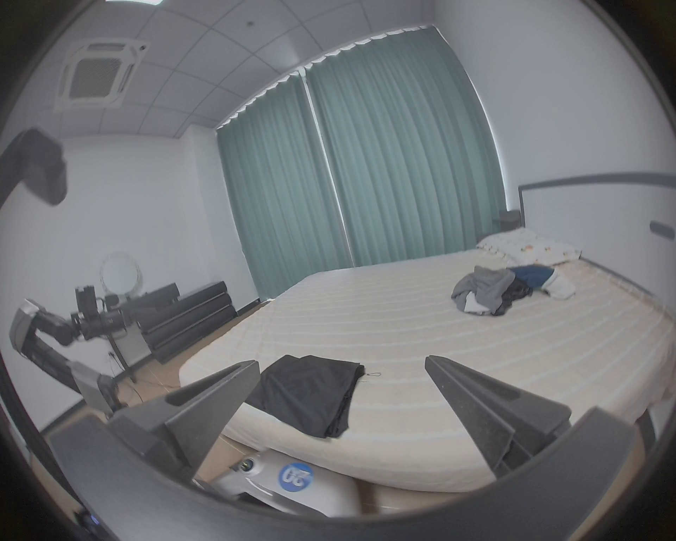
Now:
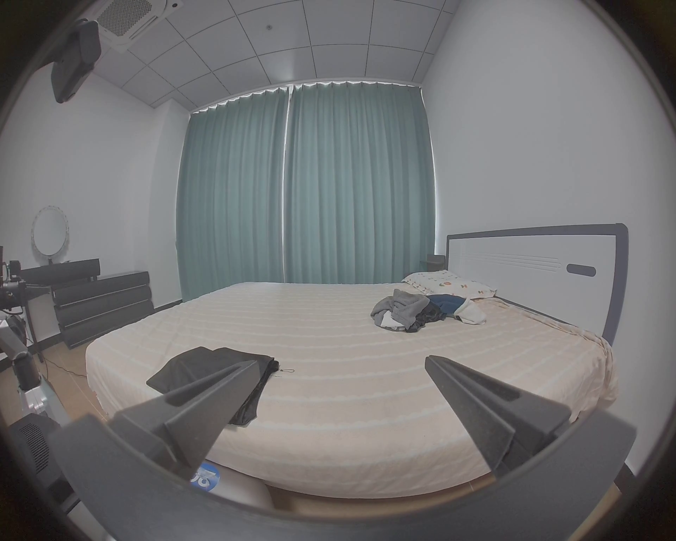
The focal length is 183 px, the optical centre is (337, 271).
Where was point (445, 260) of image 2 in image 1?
[520, 216]
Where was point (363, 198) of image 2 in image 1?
[416, 161]
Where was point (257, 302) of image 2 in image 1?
[331, 295]
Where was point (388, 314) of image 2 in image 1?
[471, 296]
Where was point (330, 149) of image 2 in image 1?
[365, 118]
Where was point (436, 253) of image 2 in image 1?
[509, 208]
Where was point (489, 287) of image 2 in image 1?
[574, 246]
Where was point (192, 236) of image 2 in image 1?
[255, 239]
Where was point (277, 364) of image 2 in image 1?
[363, 368]
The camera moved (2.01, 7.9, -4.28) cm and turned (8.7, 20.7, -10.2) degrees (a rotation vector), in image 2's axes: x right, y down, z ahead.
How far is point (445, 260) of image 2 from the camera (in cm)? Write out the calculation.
Match in image 1: (520, 216)
Lens distortion: too large to triangulate
Depth ≈ 162.4 cm
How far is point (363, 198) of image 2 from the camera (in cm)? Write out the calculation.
Match in image 1: (416, 161)
Lens distortion: too large to triangulate
Depth ≈ 186.9 cm
